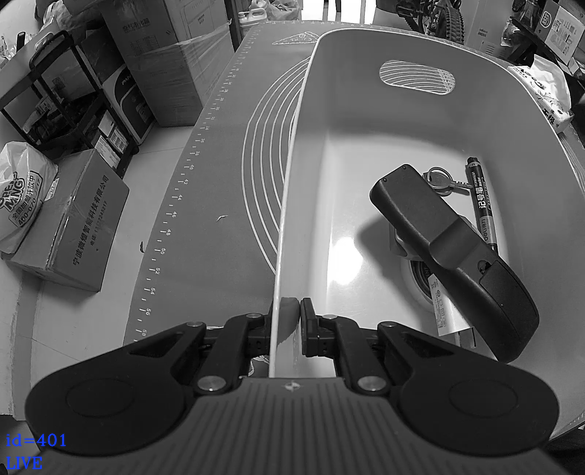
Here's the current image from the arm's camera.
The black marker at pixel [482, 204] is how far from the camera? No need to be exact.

22 centimetres

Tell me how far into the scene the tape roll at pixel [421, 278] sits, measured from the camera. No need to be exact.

19 centimetres

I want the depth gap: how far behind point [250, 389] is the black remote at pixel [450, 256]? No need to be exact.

10 centimetres

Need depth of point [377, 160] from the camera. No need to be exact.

26 centimetres

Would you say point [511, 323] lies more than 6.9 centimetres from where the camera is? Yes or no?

yes

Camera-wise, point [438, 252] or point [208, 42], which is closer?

point [438, 252]

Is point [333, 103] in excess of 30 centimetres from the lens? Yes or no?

no

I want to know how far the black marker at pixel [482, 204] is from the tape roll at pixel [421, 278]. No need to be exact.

11 centimetres

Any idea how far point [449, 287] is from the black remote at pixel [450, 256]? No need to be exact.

2 centimetres

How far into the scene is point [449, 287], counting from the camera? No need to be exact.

16 centimetres

